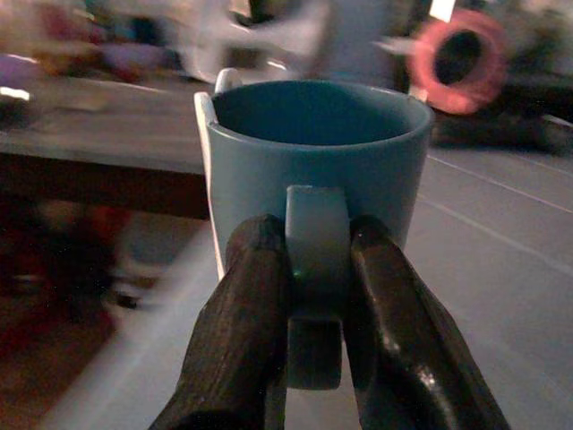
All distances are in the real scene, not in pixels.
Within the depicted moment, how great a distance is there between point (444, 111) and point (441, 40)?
100mm

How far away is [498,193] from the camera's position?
303 mm

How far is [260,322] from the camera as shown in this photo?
0.06 m

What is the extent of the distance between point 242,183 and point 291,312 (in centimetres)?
3.8

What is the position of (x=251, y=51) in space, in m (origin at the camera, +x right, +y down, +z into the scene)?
(-0.064, -0.306, 0.705)

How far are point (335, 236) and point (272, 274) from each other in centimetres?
1.8

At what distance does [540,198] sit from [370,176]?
276 millimetres

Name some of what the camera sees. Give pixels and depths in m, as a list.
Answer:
- blue mug (313,161): 0.085 m

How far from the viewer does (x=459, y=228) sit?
0.25 metres

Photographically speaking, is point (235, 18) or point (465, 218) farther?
point (235, 18)

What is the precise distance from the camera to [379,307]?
0.06 m

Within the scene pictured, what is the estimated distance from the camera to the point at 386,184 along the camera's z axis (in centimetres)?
9.5

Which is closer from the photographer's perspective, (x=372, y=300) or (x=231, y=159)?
(x=372, y=300)

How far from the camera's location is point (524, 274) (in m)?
0.20

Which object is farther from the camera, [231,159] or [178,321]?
[178,321]

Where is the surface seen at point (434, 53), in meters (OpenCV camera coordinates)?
(0.207, -0.212, 0.494)

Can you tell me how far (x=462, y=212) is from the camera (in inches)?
10.75

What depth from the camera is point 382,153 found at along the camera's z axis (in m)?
0.09
